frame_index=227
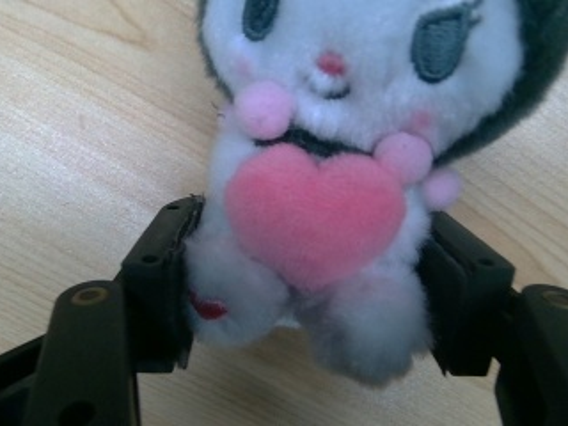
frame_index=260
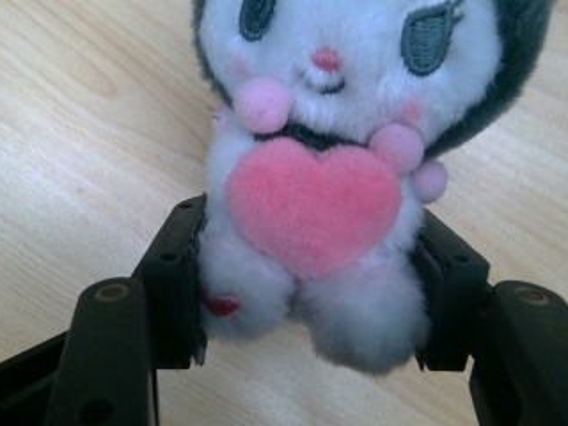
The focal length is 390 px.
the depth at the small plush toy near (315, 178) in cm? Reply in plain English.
The depth is 6.2 cm.
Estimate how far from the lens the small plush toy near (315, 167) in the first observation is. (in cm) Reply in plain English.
Roughly 6.3 cm from the viewpoint.
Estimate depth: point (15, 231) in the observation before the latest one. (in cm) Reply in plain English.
Its depth is about 11.3 cm.
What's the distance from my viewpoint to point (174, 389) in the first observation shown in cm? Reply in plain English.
12.5 cm, roughly.
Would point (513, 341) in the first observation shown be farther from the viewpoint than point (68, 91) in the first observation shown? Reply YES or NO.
NO.
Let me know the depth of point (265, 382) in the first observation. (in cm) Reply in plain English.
That's 12.7 cm.
